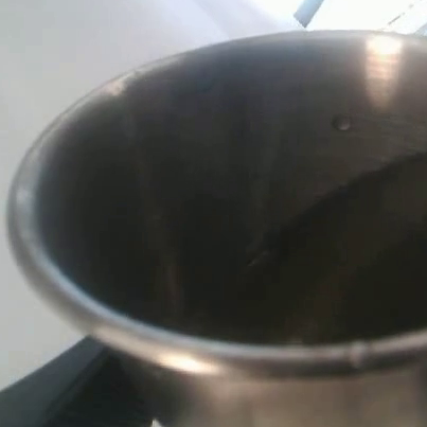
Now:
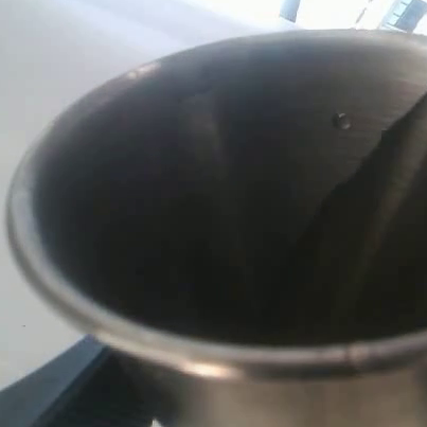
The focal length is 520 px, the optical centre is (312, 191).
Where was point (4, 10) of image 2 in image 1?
out of view
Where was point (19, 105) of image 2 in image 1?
[18, 6]
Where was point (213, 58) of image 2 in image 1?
[308, 51]
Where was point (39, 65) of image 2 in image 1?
out of view
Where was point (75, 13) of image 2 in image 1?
out of view
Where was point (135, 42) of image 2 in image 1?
out of view
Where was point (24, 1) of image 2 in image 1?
out of view
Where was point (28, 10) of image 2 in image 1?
out of view
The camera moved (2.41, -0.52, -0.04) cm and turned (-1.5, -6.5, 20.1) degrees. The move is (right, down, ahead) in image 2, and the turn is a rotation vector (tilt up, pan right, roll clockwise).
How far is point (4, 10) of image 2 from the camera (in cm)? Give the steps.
In image 1: out of view, so can't triangulate
Depth by eye ≈ 54.9 cm
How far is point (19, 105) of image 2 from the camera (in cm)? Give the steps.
In image 1: (18, 6)
Lens distortion: too large to triangulate
Depth by eye ≈ 49.7 cm
